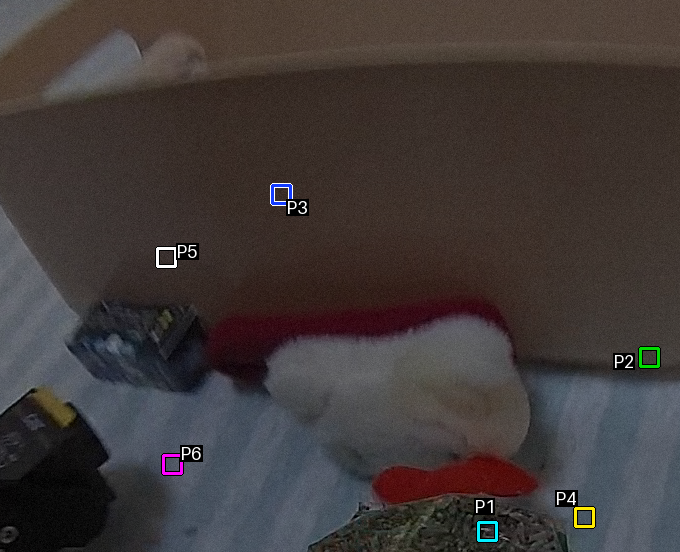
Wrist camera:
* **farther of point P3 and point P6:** Point P6
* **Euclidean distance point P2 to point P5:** 158 mm
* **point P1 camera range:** 122 mm
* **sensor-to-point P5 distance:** 243 mm
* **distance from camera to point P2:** 213 mm
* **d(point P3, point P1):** 115 mm
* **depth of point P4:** 192 mm
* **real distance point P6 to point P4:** 135 mm
